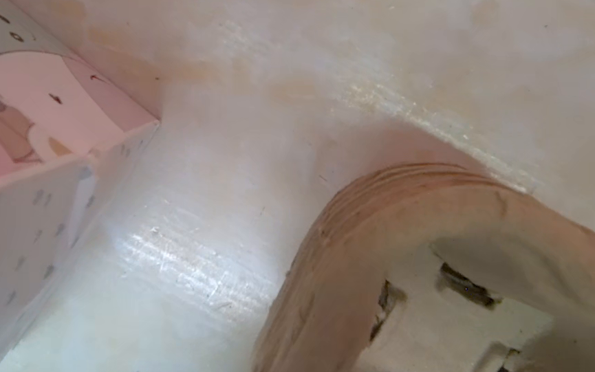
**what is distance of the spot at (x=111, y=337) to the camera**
19.0 cm.

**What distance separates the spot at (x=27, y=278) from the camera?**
11.0 cm.

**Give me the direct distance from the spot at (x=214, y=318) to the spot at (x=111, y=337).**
4.3 cm.

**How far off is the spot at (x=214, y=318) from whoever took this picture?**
18.7 cm.

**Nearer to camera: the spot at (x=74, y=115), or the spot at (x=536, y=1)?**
The spot at (x=74, y=115).

